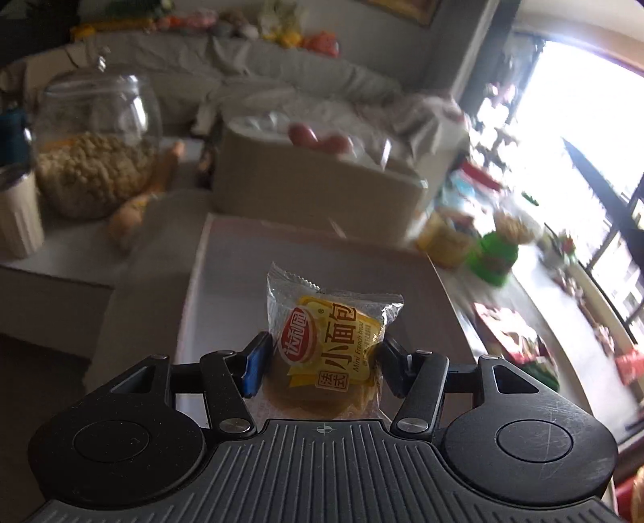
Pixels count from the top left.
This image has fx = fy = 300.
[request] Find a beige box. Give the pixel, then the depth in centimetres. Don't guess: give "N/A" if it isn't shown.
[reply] (314, 185), 29.2 centimeters
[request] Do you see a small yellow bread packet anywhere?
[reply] Yes
